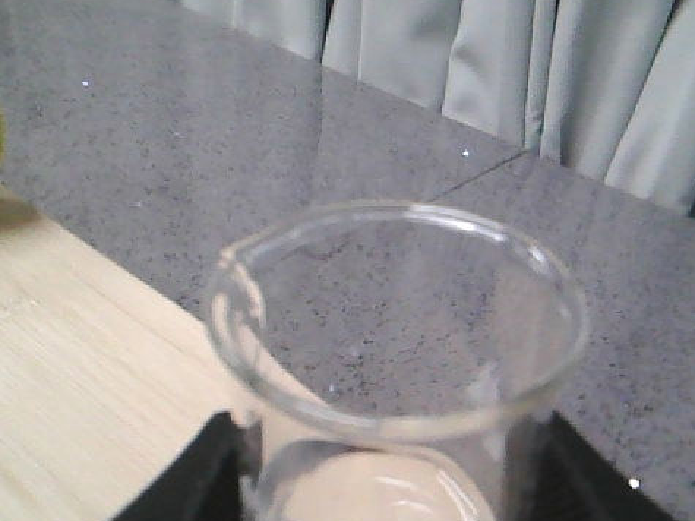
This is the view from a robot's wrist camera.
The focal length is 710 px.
So how far away from us is the spot at pixel 313,392 in this picture?
13.8 cm
which one closer to camera, the spot at pixel 632,510 or the spot at pixel 62,6?
The spot at pixel 632,510
The spot at pixel 62,6 to the spot at pixel 632,510, how far?
67.5 cm
From the camera's viewpoint, is the spot at pixel 473,356 closer in than the spot at pixel 477,489?
Nope
Please tell me whether the spot at pixel 307,57 or the spot at pixel 618,359 is farther from the camera.
The spot at pixel 307,57
